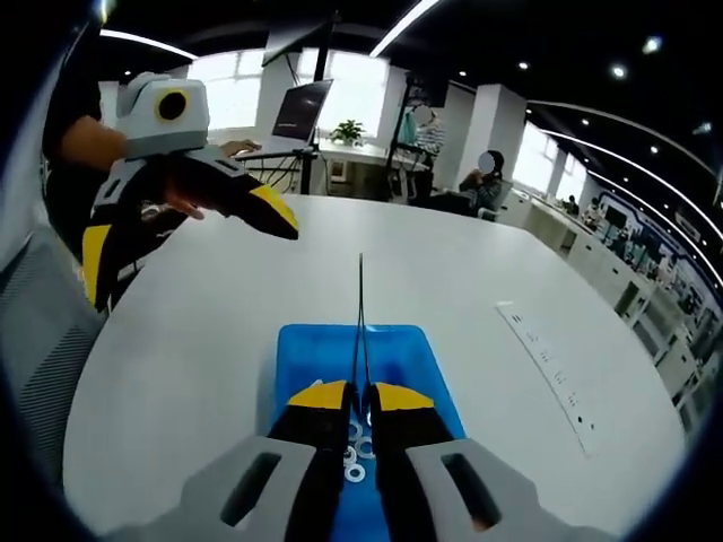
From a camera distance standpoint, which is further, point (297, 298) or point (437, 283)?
point (437, 283)

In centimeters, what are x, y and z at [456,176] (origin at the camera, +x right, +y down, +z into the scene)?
(184.9, -194.6, 413.7)

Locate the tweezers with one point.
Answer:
[362, 306]

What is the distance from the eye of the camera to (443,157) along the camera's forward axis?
3.97m

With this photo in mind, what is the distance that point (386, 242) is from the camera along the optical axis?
0.46 meters

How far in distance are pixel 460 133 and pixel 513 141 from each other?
1062mm

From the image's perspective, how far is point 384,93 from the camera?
3.28 metres

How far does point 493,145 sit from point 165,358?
14.721 ft

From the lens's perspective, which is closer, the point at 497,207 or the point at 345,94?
the point at 497,207

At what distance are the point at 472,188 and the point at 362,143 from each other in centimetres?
175.2

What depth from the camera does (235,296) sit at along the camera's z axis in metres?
0.26

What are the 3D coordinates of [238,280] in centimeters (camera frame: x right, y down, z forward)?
(-16.5, 0.6, 28.8)

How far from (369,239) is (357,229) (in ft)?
0.15

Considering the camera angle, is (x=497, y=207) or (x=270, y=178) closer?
(x=497, y=207)

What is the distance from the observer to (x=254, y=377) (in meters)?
0.19

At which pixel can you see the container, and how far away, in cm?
[322,344], 19.1 cm

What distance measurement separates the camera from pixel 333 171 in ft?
10.85

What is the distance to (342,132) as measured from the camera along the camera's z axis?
2644 mm

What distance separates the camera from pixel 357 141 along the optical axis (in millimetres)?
2800
